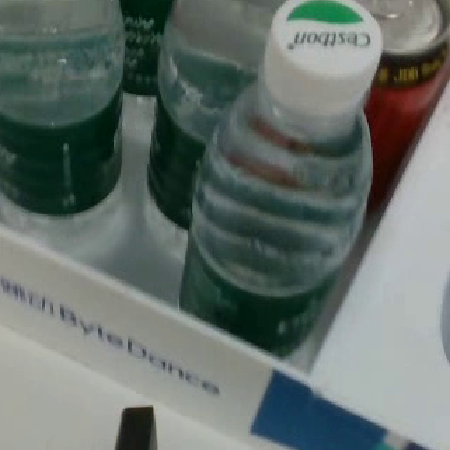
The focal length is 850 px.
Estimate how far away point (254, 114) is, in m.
0.268
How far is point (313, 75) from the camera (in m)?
0.241
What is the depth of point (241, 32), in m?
0.309
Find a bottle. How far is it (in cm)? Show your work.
Location: (285, 171)
Opposite edges: (217, 132), (366, 202)
Size in the image = √((366 - 217)² + (202 - 132)²) = 165 px
True size ≈ 5.6 cm
Depth = focal length · true size / size in the image = 850 · 5.6 / 165 = 28.8 cm
